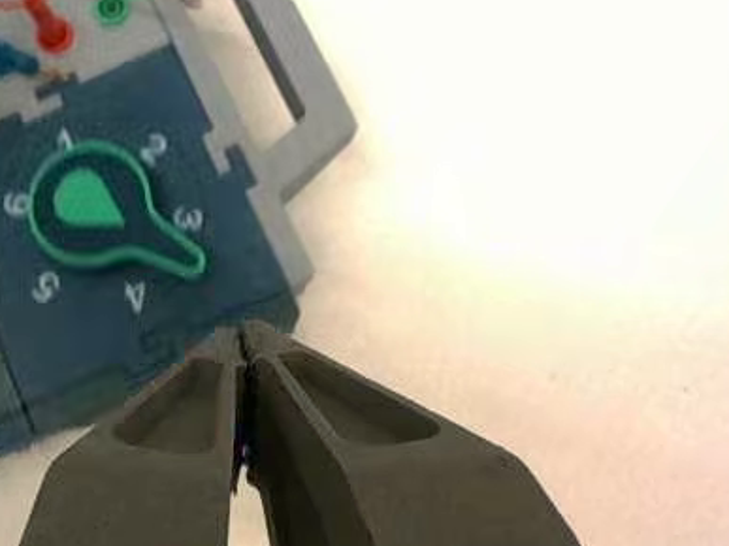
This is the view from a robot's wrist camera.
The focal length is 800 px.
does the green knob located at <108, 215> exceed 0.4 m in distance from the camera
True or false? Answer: false
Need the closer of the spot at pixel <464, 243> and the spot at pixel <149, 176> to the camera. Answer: the spot at pixel <149, 176>
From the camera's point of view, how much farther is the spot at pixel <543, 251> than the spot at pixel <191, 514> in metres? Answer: 0.302 m
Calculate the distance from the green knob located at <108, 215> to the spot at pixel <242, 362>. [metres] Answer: 0.152 m
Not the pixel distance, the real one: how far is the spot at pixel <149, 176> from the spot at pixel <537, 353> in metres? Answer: 0.188 m
